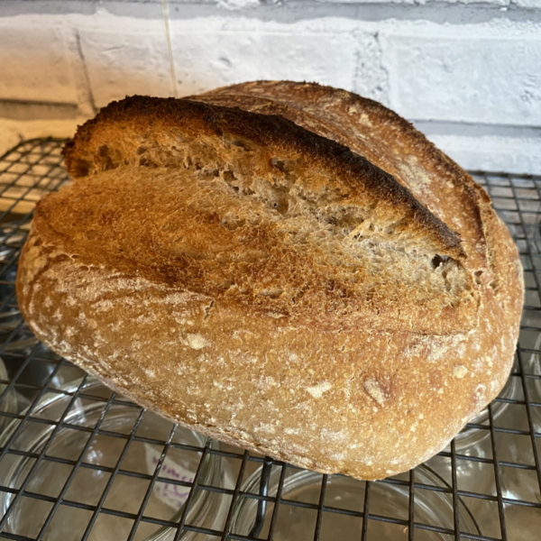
400 millimetres: is the loaf of sourdough bread seen at (277, 273) wider than that? No.
Work out how long the glass bowl seen at (349, 500) is. A rough figure will do. Tell me briefly. 105 millimetres.
